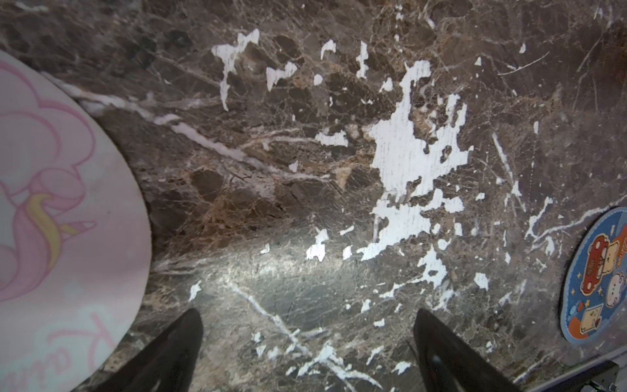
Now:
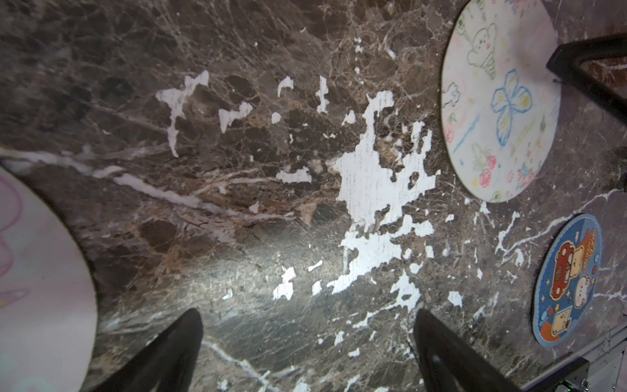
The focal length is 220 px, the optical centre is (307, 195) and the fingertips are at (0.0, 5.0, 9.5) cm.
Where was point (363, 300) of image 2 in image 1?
[391, 270]
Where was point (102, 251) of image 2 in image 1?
[157, 194]
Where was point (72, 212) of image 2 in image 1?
[135, 154]
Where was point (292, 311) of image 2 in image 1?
[323, 273]
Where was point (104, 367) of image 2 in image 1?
[154, 304]
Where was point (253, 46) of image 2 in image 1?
[301, 8]
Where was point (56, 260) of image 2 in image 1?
[120, 197]
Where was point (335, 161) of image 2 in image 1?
[371, 128]
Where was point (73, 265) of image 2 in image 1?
[134, 204]
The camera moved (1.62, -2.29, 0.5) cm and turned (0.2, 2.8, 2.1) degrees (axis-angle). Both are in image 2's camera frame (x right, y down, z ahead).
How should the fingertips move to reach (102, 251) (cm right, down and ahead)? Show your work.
Same point in image 1: (157, 194)
Lens distortion: small
Without the rotation = (157, 194) rotated by (-0.2, -2.8, -2.1) degrees = (141, 201)
Parallax in y = 201 - 251 = -50 px
Pixels from centre = 201 - 195 = 6 px
Depth = (focal length · move down - pixels from centre · move ahead) / parallax = (220 · (-2.29) - 6 · 0.5) / (-50) = (-503.8 - 3) / (-50) = -506.8 / (-50) = 10.1 cm
Right of the camera ≈ -9.4 cm
Down from the camera ≈ 2.4 cm
Offset = (right, down, depth) - fingertips = (-9.4, 2.4, 10.1) - (0.0, 5.0, 9.5) = (-9.4, -2.6, 0.6) cm
Would the fingertips close on that exact spot? no
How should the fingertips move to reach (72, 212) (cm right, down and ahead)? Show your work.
Same point in image 1: (135, 154)
Lens distortion: small, but non-square pixels can throw off triangulation
Depth ≈ 10.2 cm
Right of the camera = (x - centre x) · depth / focal length = (72 - 307) · 10.2 / 220 = -10.9 cm
Down from the camera = (y - centre y) · depth / focal length = (212 - 195) · 10.2 / 220 = 0.8 cm
Offset = (right, down, depth) - fingertips = (-10.9, 0.8, 10.2) - (0.0, 5.0, 9.5) = (-10.9, -4.2, 0.7) cm
Would the fingertips close on that exact spot? no
